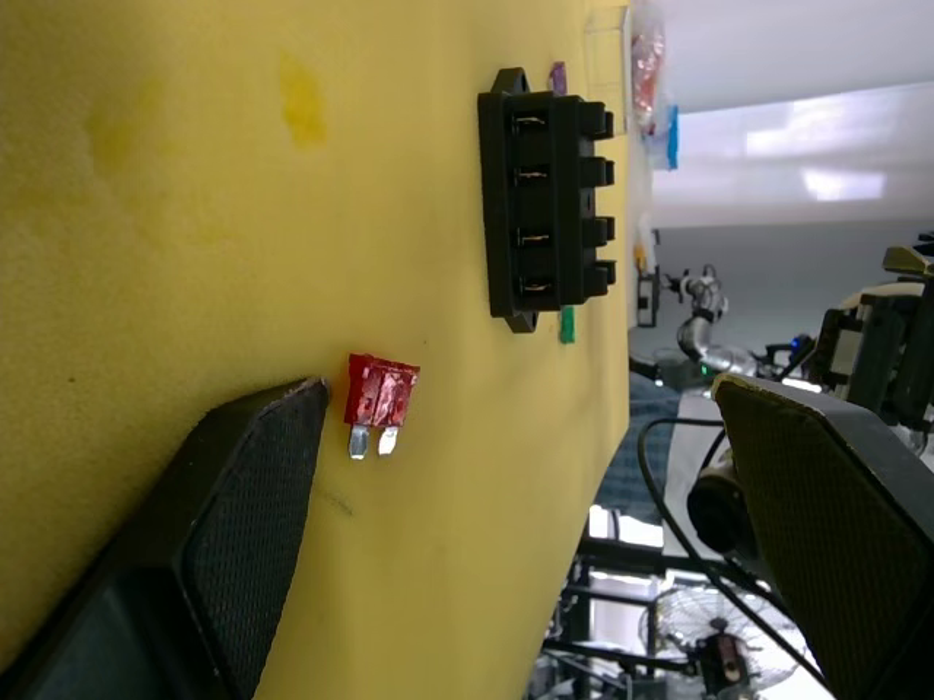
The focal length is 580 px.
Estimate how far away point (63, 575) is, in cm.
5.9
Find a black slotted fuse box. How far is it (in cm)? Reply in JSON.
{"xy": [547, 204], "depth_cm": 16.9}
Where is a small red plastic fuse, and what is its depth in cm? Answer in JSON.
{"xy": [381, 398], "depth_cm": 10.5}
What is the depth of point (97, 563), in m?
0.062
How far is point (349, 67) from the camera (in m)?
0.102
